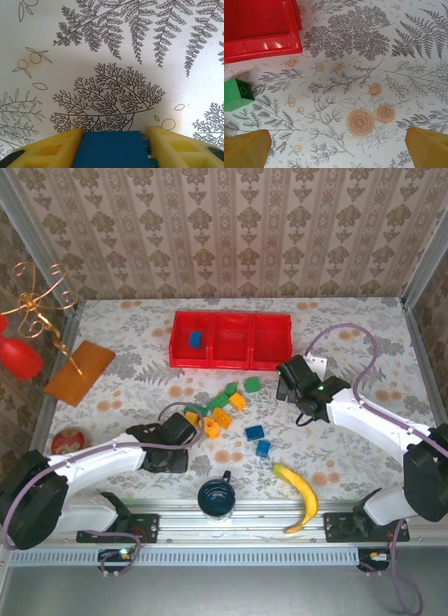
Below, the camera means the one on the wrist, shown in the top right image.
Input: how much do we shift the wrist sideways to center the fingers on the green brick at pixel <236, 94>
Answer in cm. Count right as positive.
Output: -13.4
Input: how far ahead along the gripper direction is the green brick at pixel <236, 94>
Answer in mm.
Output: 88
